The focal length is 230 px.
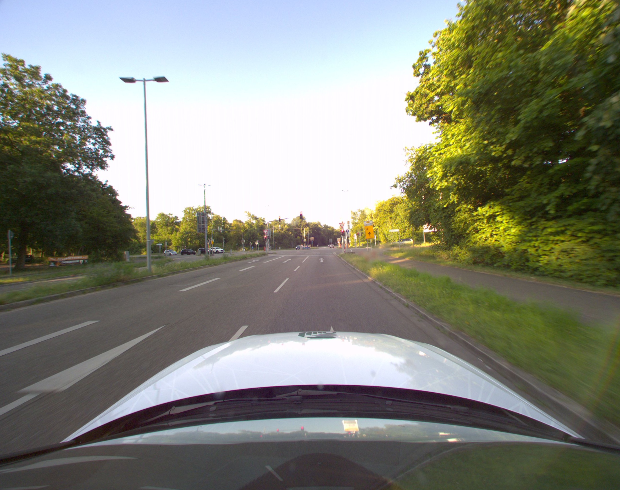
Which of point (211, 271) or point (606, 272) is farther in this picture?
point (211, 271)

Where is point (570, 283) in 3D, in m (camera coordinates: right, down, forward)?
(6.89, 1.06, 6.24)

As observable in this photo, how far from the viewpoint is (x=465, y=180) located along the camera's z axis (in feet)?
33.3

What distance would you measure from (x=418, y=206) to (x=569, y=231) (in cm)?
1046

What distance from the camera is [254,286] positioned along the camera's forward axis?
28.0ft

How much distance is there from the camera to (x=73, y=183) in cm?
2097

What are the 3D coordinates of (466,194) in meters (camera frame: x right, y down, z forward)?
(7.07, -2.27, 10.81)

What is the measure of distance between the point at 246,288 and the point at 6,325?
5203 millimetres

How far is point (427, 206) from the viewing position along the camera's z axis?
16.7 m

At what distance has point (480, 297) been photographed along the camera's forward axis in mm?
4620

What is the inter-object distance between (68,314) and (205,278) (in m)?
5.40

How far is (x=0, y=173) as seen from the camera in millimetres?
16384

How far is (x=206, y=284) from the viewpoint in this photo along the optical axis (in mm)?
9189

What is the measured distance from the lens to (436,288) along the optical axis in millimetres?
5844

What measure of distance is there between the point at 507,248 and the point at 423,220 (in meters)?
8.92

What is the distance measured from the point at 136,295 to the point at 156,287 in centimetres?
144

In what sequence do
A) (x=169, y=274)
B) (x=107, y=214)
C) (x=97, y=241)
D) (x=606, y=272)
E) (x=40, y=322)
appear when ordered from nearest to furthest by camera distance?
(x=40, y=322)
(x=606, y=272)
(x=169, y=274)
(x=97, y=241)
(x=107, y=214)

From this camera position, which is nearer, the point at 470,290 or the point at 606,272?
the point at 470,290

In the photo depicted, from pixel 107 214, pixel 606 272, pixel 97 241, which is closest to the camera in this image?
pixel 606 272

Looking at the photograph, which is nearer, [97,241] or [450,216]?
[450,216]

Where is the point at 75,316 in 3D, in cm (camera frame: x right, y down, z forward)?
(-543, 163, 528)

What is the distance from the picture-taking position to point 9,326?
4.67 m

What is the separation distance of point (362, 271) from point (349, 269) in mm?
1924
